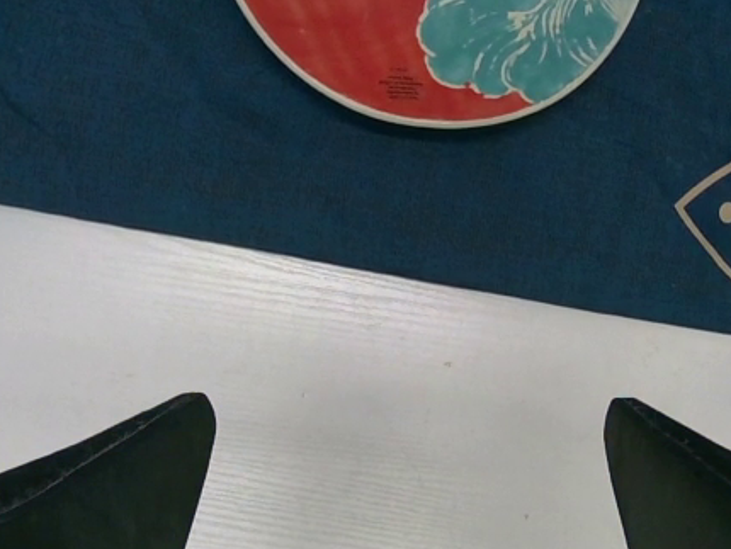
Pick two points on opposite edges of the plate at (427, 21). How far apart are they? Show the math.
Real size ≈ 18.1 cm
Edges: (250, 21), (628, 21)
Size in pixels = 628 - 250 = 378 px
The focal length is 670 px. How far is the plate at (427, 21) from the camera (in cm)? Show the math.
Depth = focal length · real size / size in pixels = 670 · 18.1 / 378 = 32.1 cm
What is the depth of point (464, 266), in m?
0.341
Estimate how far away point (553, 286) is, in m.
0.348
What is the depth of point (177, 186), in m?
0.319
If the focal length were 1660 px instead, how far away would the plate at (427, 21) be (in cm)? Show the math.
Depth = focal length · real size / size in pixels = 1660 · 18.1 / 378 = 79.5 cm
